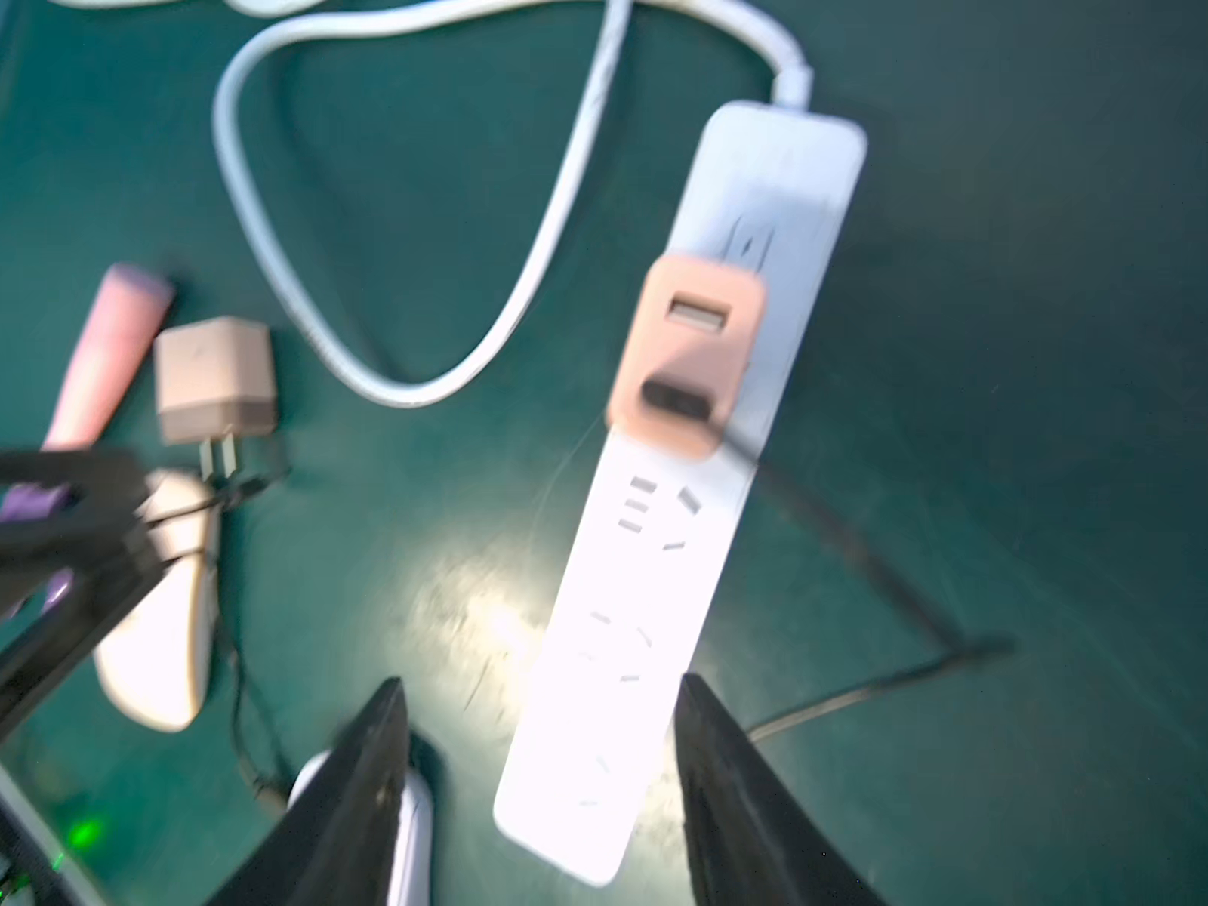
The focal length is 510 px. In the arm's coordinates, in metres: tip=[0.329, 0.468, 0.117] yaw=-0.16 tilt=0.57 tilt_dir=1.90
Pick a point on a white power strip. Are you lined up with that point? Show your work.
White power strip: at (779, 161)
Going straight down, the gripper lands at: (609, 606)
Offset right in the image ≈ 0.049 m
Offset up in the image ≈ 0.123 m
Image right, in the arm's axes = (cos(yaw), sin(yaw)) = (cos(-0.16), sin(-0.16)) = (0.987, -0.159)
Image up, in the arm's axes = (-sin(yaw), cos(yaw)) = (0.159, 0.987)
Move = offset right * image right + offset up * image up = 0.049 * (0.987, -0.159) + 0.123 * (0.159, 0.987) = (0.068, 0.114) m
Target = tip + move = (0.329, 0.468) + (0.068, 0.114) = (0.397, 0.582) m
Length of the move = sqrt(0.068^2 + 0.114^2) = 0.133 m
Lined up (within 0.02 m)? 0.133 >= 0.02, so no
